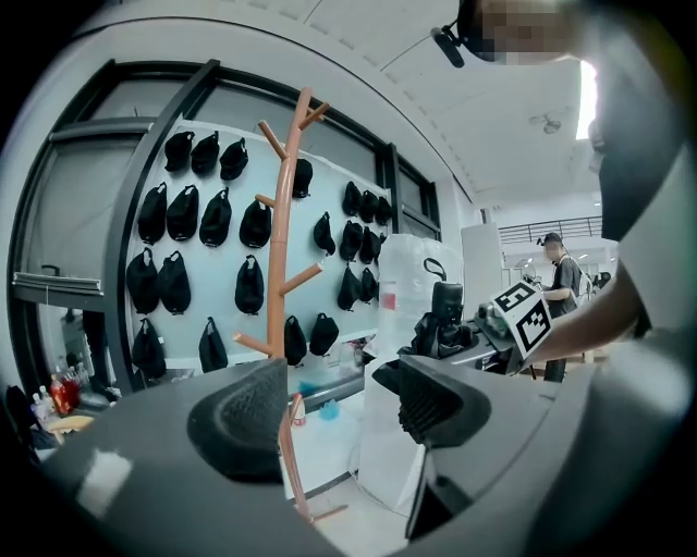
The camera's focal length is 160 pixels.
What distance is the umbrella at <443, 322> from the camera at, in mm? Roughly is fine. 197 mm.
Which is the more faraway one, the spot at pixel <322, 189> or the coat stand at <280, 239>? The spot at pixel <322, 189>.
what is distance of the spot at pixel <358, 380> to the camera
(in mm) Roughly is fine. 1134 mm.
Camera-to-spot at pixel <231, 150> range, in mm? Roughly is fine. 595 mm.
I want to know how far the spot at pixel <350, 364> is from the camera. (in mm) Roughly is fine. 1195 mm.
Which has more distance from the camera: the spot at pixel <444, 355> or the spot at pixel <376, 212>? The spot at pixel <376, 212>.
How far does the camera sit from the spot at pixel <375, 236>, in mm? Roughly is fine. 1176 mm.
